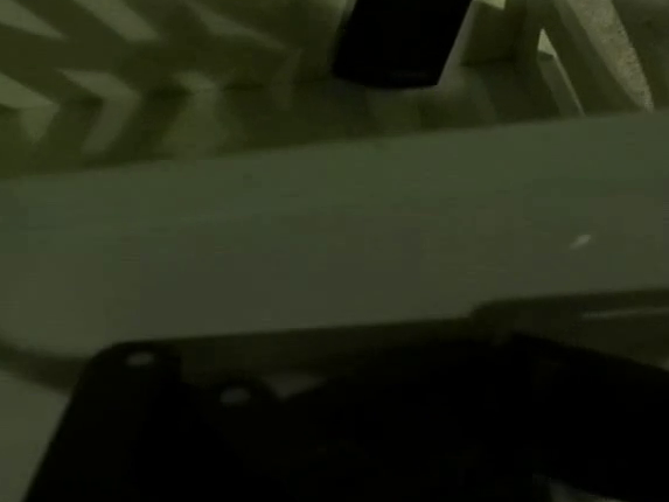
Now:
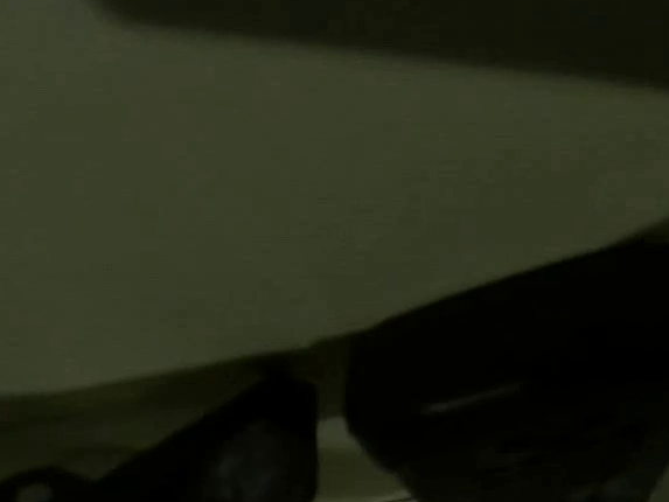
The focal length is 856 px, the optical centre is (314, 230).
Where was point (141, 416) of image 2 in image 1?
on the gripper
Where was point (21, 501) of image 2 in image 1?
on the gripper
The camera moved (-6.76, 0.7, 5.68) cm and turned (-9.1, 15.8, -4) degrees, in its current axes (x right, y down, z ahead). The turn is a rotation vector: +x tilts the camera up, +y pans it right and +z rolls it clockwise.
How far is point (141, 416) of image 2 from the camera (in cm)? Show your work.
Same point in image 1: it moves with the camera, so can't triangulate
Depth ~ 12.7 cm
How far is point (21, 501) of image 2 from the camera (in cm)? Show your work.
Same point in image 1: it moves with the camera, so can't triangulate
Depth ~ 9.9 cm
